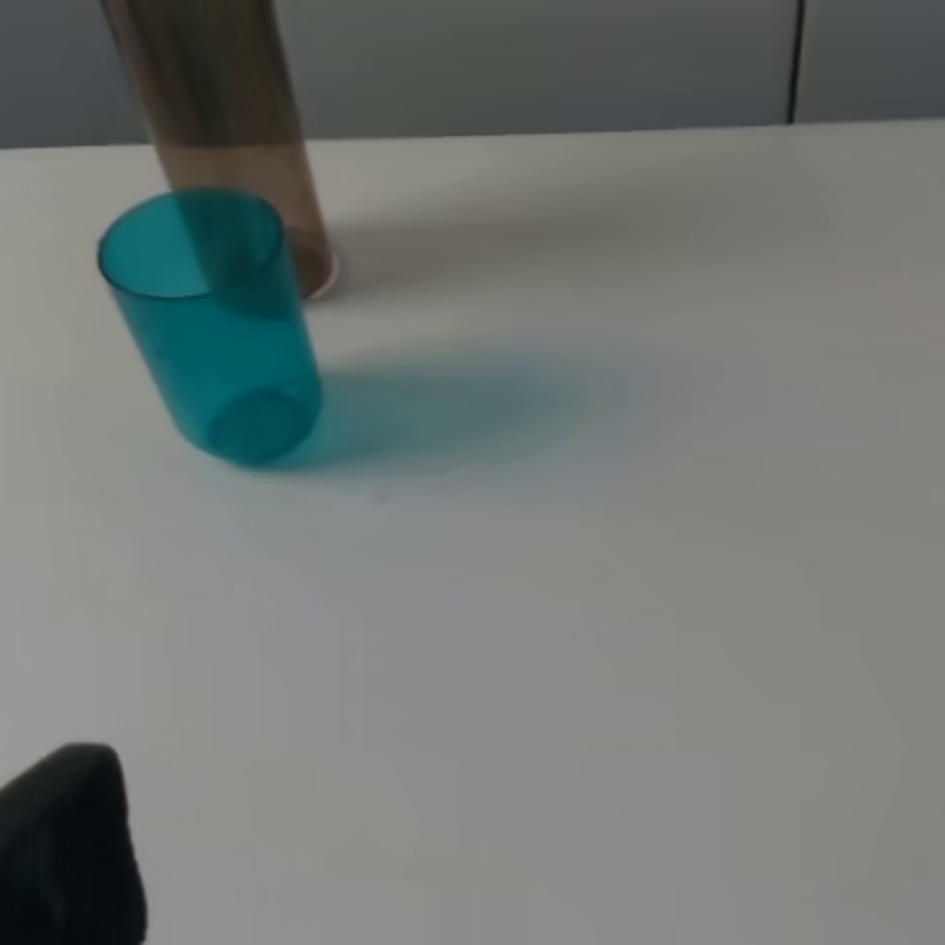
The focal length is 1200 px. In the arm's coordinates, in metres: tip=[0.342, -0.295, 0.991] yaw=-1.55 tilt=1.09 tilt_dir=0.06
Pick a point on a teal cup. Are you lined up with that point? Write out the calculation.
Teal cup: pixel (217, 325)
Where the gripper would land if lowered straight down: below the picture
Error right in the picture ≈ -0.123 m
Error up in the picture ≈ 0.260 m
Picture right, in the arm's axes = (cos(yaw), sin(yaw)) = (cos(-1.55), sin(-1.55)) = (0.021, -1.000)
Picture up, in the arm's axes = (-sin(yaw), cos(yaw)) = (1.000, 0.021)
Move = error right · picture right + error up · picture up = -0.123 · (0.021, -1.000) + 0.260 · (1.000, 0.021) = (0.257, 0.128) m
Goal = tip + move = (0.342, -0.295) + (0.257, 0.128) = (0.599, -0.167) m
Distance to move = √(0.257² + 0.128²) = 0.287 m
Lined up (within 0.02 m)? 0.287 ≥ 0.02, so no
